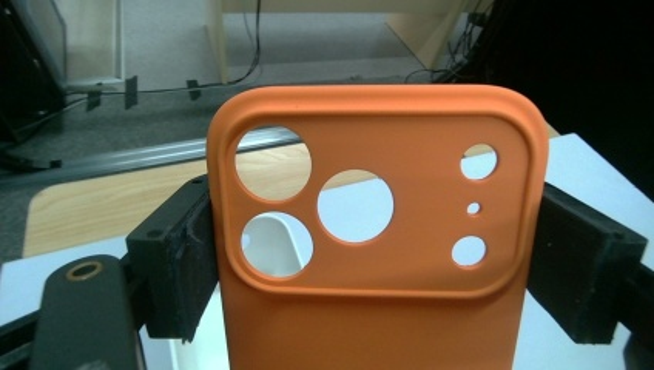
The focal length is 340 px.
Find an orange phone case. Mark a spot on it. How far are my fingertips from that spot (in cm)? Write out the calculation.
Where the fingertips would meet: at (357, 204), depth ≈ 11.2 cm
Orange phone case: at (383, 307), depth ≈ 8.4 cm
Forward = object depth - fingertip depth = 8.4 - 11.2 = -2.8 cm
Right of the fingertips ≈ 0.4 cm
Down from the fingertips ≈ 2.4 cm
Distance = √(forward² + right² + down²) = √((-2.8)² + 0.4² + 2.4²) = 3.7 cm
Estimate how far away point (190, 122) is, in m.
1.383
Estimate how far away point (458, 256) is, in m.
0.392
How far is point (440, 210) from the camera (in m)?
0.078
